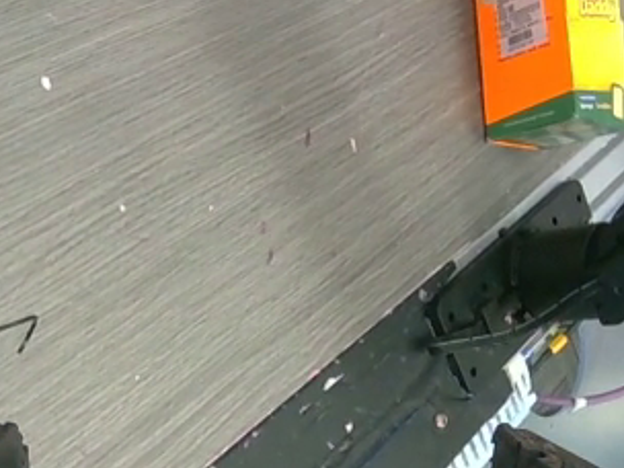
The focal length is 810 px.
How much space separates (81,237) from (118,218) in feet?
0.068

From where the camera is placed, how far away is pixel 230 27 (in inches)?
16.79

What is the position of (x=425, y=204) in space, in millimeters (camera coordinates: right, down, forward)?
(71, -17, 514)

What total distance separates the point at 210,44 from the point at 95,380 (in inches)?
7.01

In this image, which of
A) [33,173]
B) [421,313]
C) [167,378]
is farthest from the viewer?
[421,313]

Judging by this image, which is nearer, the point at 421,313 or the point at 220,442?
the point at 220,442

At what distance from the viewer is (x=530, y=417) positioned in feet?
1.842

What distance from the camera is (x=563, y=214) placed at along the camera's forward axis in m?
0.605

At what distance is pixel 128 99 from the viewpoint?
0.378 metres

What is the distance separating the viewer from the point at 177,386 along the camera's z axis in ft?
1.226

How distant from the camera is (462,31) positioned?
0.561 m

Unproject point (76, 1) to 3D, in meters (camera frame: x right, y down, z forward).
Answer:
(-0.105, -0.103, 0.368)

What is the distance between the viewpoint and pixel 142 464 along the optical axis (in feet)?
1.167

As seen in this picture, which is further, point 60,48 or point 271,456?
point 271,456

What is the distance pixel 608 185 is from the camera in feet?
2.206

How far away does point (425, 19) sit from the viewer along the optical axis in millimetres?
535

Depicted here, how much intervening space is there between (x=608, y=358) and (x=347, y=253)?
0.967 feet

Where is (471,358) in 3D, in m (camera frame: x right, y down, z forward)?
(0.102, 0.080, 0.517)

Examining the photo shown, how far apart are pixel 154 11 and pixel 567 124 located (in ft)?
0.907

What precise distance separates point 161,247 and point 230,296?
1.81 inches

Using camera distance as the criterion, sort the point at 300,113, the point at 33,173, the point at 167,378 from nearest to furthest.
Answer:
the point at 33,173, the point at 167,378, the point at 300,113

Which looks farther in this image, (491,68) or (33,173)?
(491,68)

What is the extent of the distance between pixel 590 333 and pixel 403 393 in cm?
22.1
